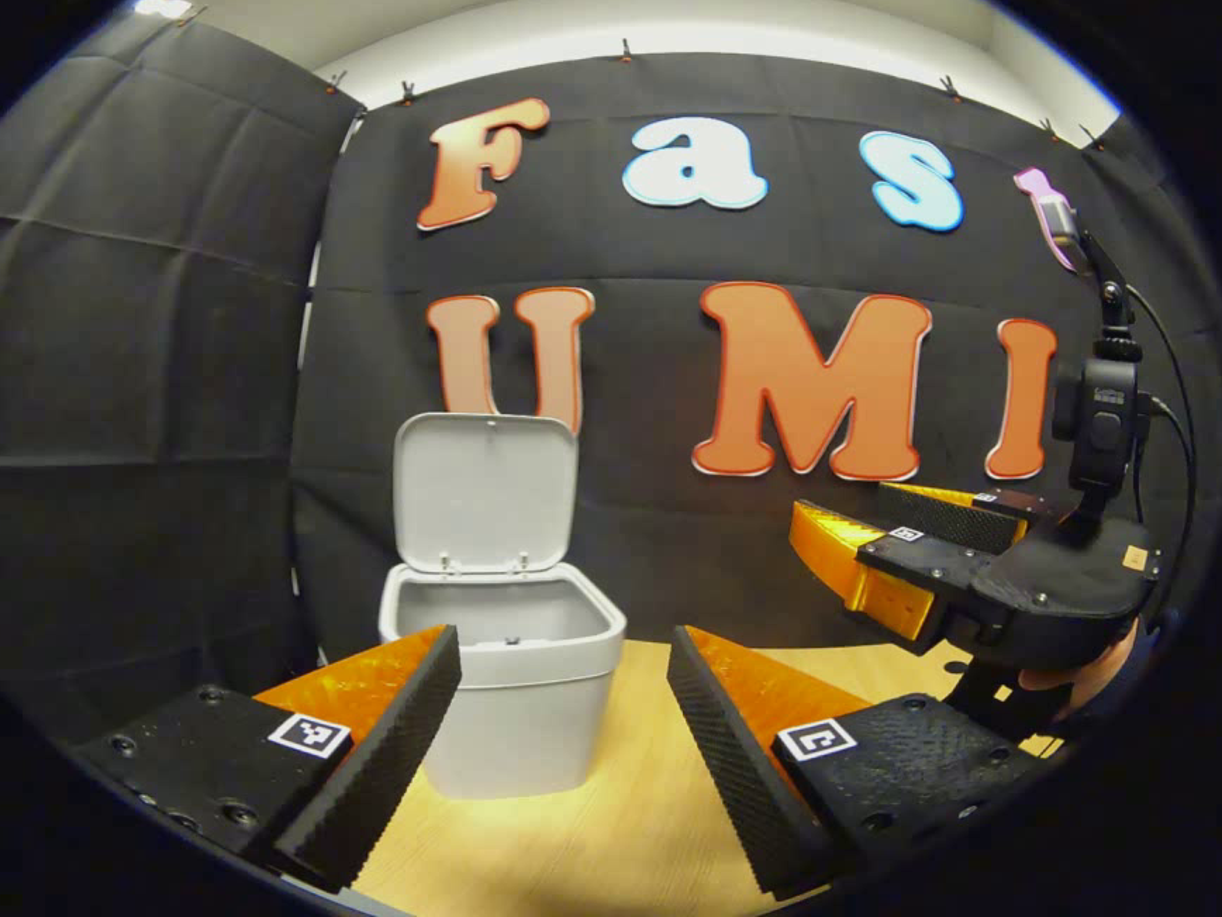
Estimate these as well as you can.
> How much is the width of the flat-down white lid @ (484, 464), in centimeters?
21.3 centimeters
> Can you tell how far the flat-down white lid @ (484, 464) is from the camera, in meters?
0.504 meters
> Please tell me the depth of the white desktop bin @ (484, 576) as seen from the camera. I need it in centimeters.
51.5 centimeters
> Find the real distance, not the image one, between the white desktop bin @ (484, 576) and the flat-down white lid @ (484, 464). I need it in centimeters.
16.1 centimeters
